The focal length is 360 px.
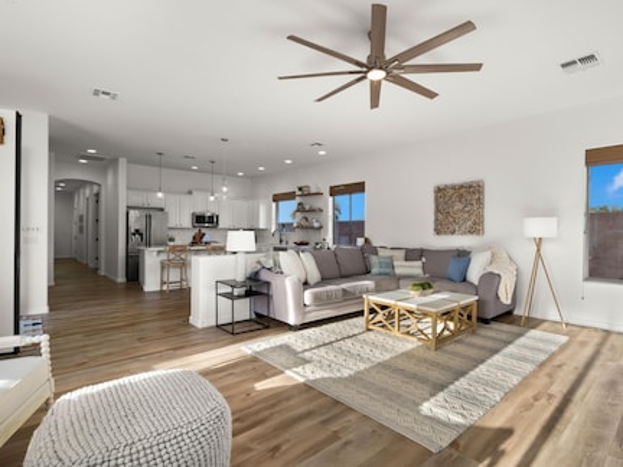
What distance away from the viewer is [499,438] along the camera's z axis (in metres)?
1.98

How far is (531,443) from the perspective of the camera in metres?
1.93

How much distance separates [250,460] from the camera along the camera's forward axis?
1.89 meters

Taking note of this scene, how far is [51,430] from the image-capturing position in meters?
1.42

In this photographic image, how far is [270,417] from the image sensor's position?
7.61 feet

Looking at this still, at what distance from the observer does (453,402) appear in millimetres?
2380

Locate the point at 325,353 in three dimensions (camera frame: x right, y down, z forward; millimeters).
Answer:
(140, 1128, 3390)

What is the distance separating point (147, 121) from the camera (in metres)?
5.28

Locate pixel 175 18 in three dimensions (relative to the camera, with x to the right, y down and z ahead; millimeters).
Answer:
(-989, -1582, 2737)

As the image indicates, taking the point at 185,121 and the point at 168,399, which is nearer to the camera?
the point at 168,399

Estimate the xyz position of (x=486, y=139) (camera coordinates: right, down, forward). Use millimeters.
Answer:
(2614, -1400, 5220)

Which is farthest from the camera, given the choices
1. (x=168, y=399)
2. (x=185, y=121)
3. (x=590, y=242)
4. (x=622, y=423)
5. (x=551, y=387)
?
(x=185, y=121)

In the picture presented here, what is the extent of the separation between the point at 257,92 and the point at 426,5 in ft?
7.08

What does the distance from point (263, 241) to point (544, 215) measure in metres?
7.27

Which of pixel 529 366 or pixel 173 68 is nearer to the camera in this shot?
pixel 529 366

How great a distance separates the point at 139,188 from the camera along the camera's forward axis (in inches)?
346

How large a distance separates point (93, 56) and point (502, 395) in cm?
435

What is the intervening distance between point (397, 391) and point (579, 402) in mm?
1225

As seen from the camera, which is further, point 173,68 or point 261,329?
point 261,329

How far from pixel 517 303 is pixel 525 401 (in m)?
2.86

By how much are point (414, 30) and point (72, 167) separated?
8.30m

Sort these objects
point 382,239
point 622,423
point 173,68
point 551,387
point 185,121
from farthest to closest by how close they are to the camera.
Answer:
point 382,239 > point 185,121 > point 173,68 > point 551,387 > point 622,423

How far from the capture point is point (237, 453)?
1961mm
